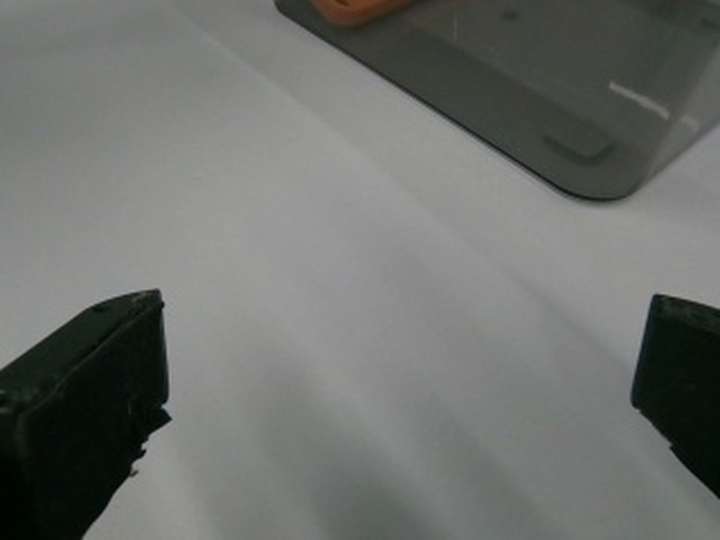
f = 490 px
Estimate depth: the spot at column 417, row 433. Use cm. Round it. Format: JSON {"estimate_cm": 14}
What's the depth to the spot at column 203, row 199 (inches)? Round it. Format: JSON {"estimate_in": 8}
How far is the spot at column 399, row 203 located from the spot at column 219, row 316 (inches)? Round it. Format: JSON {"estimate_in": 3}
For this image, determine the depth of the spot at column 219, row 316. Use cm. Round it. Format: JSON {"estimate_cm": 16}
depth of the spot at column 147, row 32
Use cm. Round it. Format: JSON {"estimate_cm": 27}
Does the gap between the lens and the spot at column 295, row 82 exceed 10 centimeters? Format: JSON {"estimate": true}
